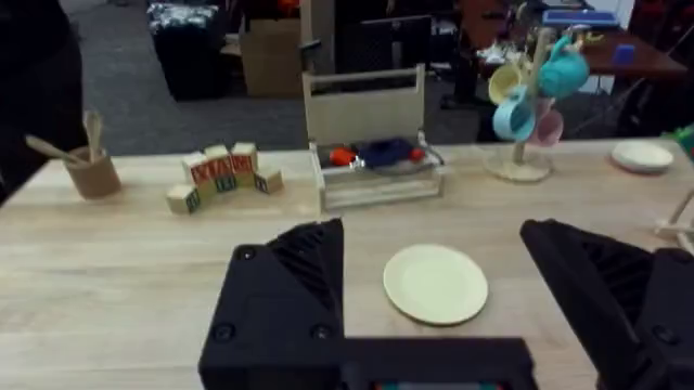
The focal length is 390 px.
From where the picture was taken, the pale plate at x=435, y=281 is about 45.3 cm away.
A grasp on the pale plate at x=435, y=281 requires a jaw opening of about 11.4 cm.
